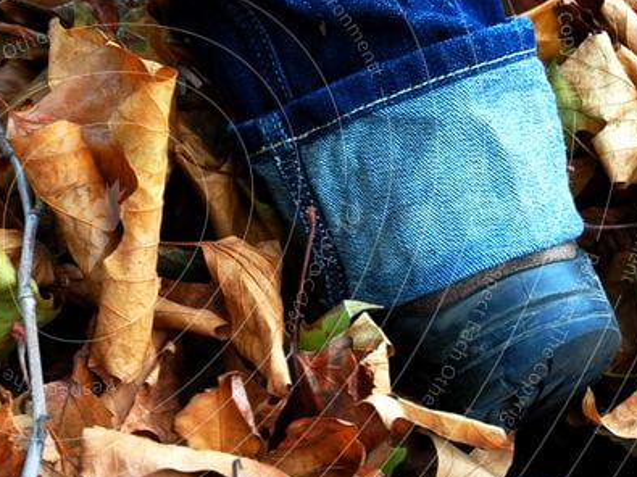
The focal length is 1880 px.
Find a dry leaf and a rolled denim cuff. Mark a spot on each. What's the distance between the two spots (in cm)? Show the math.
Dry leaf: pixel (120, 165), depth: about 98.3 cm
Rolled denim cuff: pixel (423, 166), depth: about 100.1 cm
Offset across the image: about 16.2 cm
Depth offset = 100.1 - 98.3 = 1.8 cm
Total distance = sqrt(offset across the image^2 + depth offset^2) = sqrt(16.2^2 + 1.8^2) = 16.3 cm
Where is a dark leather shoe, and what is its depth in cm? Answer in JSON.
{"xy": [508, 339], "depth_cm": 98.8}
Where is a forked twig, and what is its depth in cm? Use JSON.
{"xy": [31, 365], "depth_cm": 91.7}
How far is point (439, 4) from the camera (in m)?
0.999
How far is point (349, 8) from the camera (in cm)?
98.8
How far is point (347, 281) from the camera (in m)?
1.030
